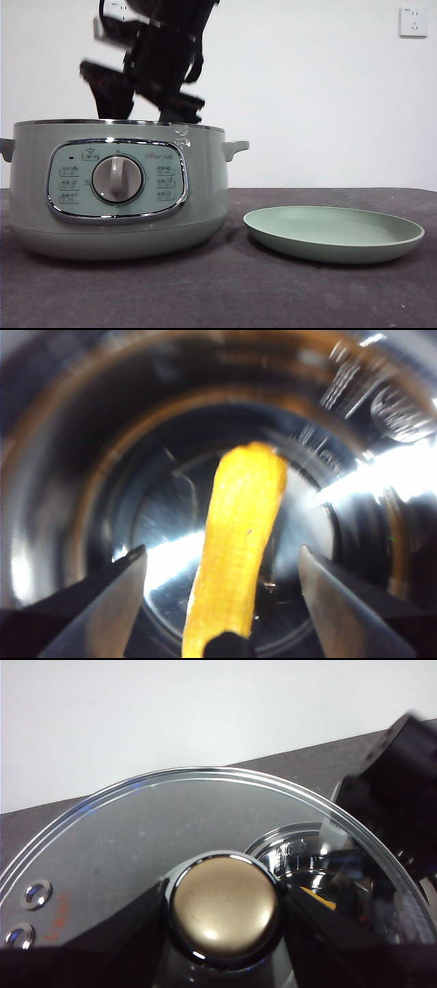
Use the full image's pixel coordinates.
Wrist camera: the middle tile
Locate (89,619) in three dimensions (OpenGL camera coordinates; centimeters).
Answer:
(-3.6, -3.3, -8.2)

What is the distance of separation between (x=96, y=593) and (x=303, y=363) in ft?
0.413

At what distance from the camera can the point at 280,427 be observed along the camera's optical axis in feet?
0.599

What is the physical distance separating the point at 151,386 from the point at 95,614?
111 millimetres

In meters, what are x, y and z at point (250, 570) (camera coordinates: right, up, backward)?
(0.013, -0.037, -0.150)

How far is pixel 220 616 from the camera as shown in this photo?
0.486 feet

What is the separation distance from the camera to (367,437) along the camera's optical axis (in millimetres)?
153

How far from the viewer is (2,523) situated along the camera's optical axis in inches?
5.03

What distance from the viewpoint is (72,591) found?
0.293ft

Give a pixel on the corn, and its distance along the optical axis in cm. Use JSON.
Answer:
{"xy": [238, 548], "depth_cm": 15.0}

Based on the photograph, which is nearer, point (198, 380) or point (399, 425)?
point (399, 425)

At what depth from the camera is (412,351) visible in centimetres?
11.6

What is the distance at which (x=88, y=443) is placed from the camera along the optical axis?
155 mm

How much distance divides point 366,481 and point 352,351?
73mm

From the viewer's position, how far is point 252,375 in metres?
0.155

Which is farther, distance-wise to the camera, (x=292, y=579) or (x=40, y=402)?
(x=292, y=579)

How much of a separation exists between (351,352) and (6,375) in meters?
0.138

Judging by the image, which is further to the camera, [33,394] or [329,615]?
[33,394]
